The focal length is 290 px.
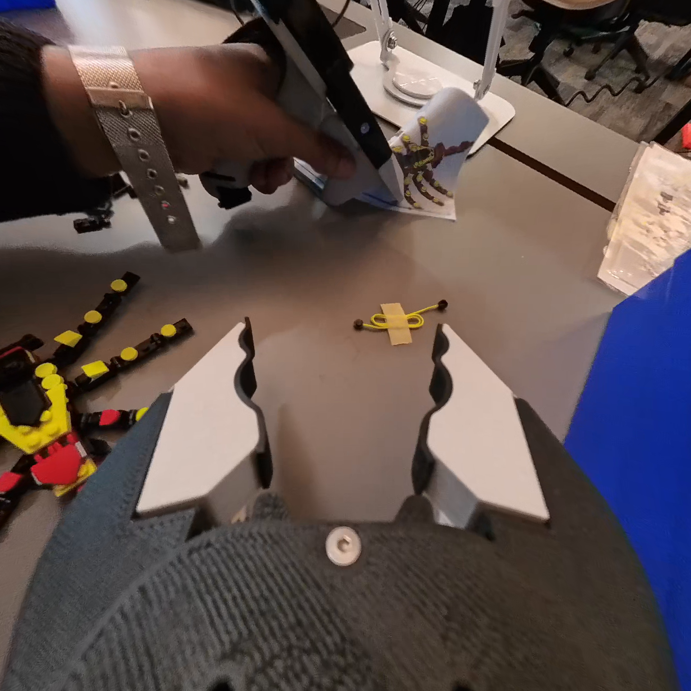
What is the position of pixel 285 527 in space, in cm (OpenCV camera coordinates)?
(-1.1, 3.3, 5.2)

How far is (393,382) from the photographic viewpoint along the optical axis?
191mm

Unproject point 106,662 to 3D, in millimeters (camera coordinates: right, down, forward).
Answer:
(-32, 42, 38)

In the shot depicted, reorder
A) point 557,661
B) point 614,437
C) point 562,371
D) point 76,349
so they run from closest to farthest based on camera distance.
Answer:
point 557,661
point 614,437
point 76,349
point 562,371

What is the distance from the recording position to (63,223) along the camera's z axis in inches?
8.36

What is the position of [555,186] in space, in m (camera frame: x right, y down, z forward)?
(0.226, -0.171, 0.311)

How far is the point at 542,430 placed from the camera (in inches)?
3.00

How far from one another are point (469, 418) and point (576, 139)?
469 mm

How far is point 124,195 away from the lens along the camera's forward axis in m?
0.230

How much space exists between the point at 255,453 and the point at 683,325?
0.209m

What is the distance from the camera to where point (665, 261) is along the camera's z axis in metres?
0.276

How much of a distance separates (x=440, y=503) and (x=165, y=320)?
0.192 m

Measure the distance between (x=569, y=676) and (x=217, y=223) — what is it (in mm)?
273

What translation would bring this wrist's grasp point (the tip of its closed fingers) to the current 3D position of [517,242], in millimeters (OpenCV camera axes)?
(158, -80, 113)

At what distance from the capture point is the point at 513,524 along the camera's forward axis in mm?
57

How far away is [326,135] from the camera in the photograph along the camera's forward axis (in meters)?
0.188

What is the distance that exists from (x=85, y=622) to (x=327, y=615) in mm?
38

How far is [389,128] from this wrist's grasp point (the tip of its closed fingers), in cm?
28.8

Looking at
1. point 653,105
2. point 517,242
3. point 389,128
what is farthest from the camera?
point 653,105

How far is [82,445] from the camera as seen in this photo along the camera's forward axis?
0.137 m

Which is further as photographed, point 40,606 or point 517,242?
point 517,242

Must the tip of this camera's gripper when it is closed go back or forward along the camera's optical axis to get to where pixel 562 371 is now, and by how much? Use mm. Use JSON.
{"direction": "forward", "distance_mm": 58}

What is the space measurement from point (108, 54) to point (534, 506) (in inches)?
9.21

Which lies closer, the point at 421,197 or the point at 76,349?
the point at 76,349

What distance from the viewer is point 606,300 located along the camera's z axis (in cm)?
24.7

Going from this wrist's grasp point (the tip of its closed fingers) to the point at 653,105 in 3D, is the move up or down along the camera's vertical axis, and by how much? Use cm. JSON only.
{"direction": "up", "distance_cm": 176.7}

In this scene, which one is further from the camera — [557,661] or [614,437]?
[614,437]
